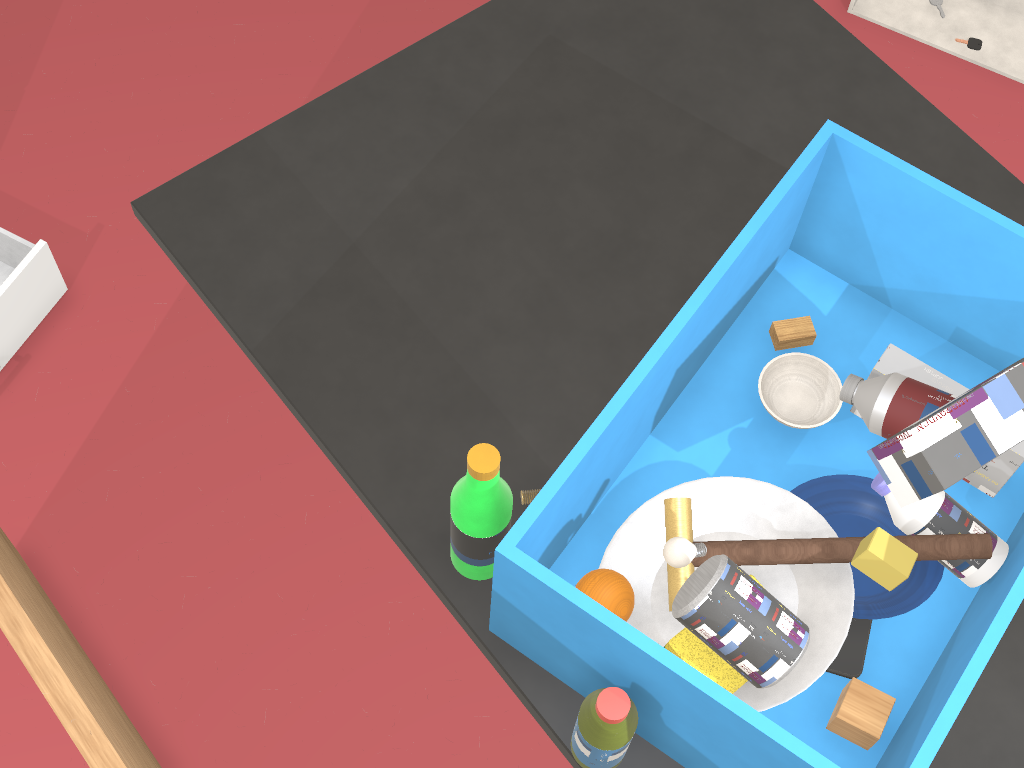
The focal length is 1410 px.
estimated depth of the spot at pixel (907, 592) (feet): 4.6
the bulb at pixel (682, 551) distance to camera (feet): 4.4
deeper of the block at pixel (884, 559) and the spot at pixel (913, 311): spot at pixel (913, 311)
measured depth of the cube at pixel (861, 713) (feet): 4.4
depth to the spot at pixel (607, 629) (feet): 4.0
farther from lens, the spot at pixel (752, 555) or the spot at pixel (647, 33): spot at pixel (647, 33)
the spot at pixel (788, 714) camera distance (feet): 4.6
